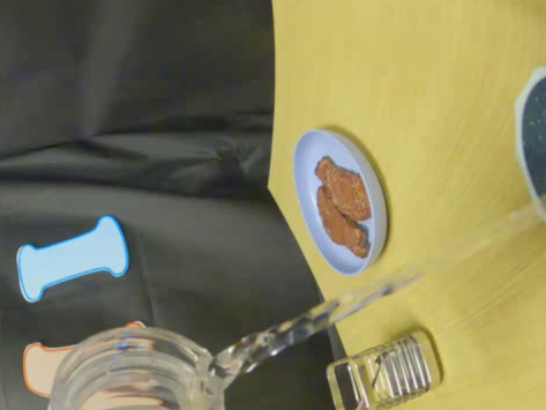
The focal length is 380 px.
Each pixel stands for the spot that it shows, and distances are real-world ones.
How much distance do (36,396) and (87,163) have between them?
79.3 centimetres

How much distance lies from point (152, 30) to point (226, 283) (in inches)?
30.82

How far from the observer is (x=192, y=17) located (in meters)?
0.91

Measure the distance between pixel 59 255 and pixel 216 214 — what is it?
414 millimetres

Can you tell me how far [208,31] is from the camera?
0.94 m

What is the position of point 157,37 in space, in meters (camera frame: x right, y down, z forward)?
(-0.260, -0.545, 0.926)

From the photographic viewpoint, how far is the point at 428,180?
0.37m

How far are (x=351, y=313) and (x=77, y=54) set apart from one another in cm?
104.3

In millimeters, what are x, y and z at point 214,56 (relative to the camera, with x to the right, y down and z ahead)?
(-125, -489, 1000)

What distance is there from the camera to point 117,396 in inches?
3.10

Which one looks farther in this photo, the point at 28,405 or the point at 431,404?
the point at 28,405

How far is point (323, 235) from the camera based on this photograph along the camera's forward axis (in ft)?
1.97

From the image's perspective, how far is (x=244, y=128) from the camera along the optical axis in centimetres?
113.3

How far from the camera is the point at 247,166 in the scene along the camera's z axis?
1026 millimetres

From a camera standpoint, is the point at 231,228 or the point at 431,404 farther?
the point at 231,228

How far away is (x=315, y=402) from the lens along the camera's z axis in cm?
62.6

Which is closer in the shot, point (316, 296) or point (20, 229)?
point (316, 296)

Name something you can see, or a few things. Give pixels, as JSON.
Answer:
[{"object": "clear stream", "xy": [311, 322]}, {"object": "worktop", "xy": [431, 31]}]
